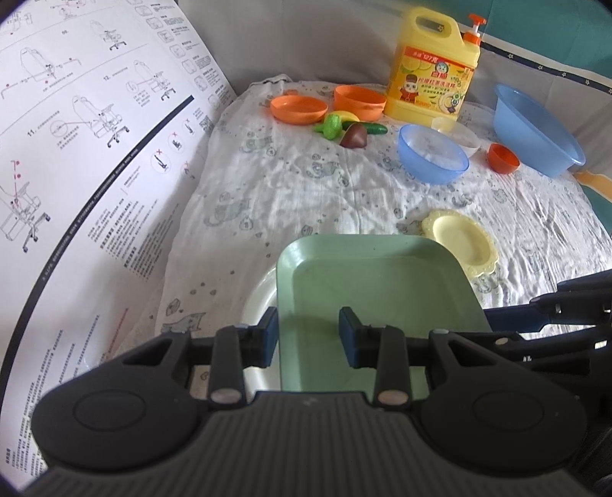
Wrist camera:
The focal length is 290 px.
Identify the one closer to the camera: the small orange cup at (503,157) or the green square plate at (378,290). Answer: The green square plate.
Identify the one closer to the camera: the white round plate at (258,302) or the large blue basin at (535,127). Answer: The white round plate.
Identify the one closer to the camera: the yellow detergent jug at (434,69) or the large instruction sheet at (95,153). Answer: The large instruction sheet.
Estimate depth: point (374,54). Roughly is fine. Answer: 51cm.
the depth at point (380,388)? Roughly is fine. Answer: 7cm.
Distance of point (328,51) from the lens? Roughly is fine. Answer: 51cm.
